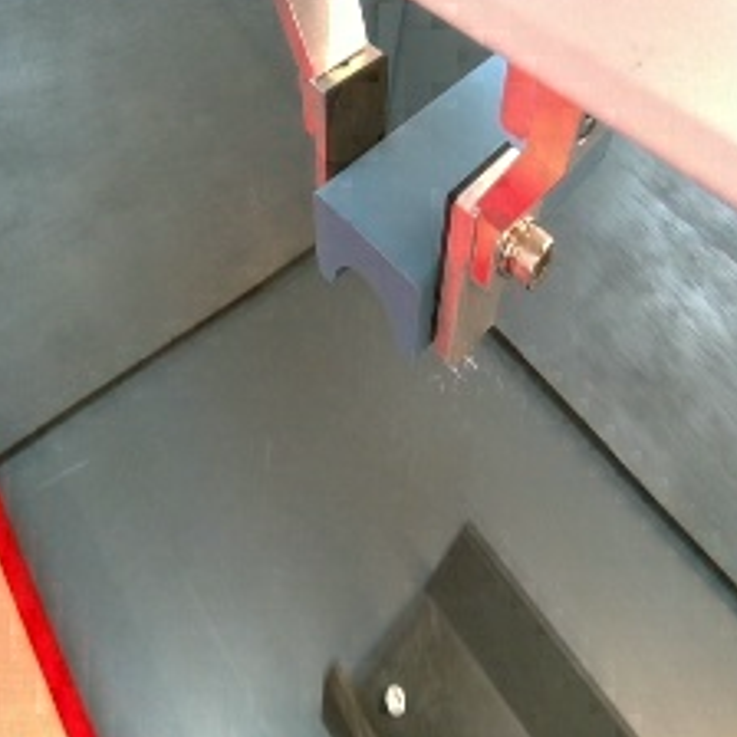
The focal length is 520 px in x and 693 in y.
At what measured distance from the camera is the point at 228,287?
0.375 meters

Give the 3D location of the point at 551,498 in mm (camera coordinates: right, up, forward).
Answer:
(120, -64, 338)

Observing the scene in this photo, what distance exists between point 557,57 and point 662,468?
318 millimetres

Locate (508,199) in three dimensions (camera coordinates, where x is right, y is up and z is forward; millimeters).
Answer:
(30, 27, 109)

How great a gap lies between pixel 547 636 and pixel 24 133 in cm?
36.2

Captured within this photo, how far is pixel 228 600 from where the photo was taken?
0.946ft

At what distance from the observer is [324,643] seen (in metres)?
0.283

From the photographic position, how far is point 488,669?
0.276 meters

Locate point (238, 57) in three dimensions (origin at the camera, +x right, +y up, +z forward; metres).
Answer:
(-0.092, 0.166, 0.367)

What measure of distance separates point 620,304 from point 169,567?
0.314m

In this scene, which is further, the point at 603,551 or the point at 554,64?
the point at 603,551

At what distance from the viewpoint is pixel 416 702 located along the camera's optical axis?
267 millimetres

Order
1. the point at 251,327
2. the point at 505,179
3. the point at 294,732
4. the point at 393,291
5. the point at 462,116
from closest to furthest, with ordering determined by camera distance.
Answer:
1. the point at 505,179
2. the point at 393,291
3. the point at 462,116
4. the point at 294,732
5. the point at 251,327

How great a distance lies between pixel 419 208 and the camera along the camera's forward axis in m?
0.137

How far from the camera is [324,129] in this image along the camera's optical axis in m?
0.136

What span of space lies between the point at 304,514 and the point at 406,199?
0.210m

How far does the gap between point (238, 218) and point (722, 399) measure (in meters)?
0.335

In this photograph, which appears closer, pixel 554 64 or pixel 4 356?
pixel 554 64

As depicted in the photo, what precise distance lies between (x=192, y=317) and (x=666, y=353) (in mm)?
321

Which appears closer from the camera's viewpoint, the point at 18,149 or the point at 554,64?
the point at 554,64

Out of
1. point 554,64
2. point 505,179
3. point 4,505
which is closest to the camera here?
point 554,64

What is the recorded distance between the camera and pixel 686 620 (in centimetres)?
30.8

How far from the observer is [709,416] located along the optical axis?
12.71 inches
